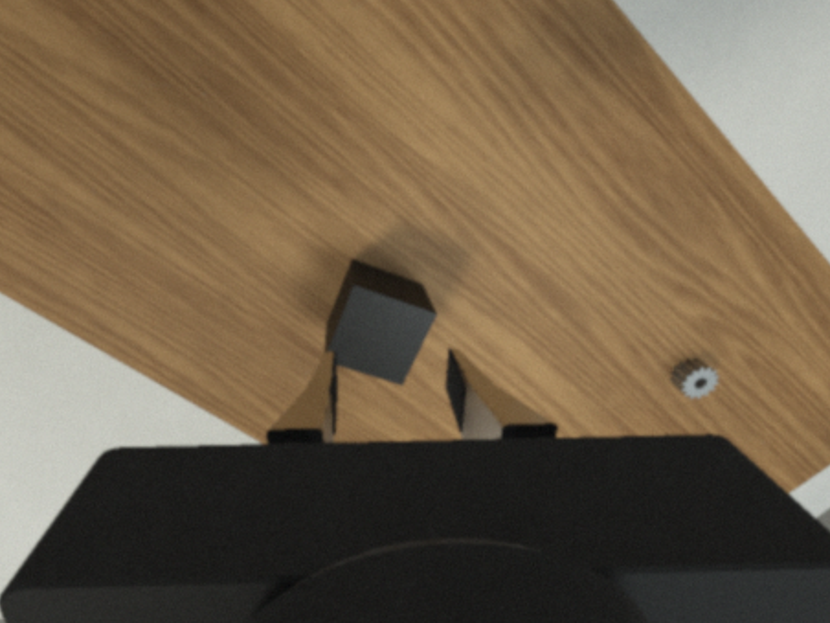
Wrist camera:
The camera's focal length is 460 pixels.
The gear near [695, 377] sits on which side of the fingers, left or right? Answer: right
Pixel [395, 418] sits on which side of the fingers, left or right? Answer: right
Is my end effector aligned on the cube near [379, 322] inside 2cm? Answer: no
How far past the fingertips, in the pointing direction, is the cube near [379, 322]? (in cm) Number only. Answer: 10.1
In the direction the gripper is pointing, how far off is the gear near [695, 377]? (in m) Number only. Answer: 0.138
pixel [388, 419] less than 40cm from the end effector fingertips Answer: yes
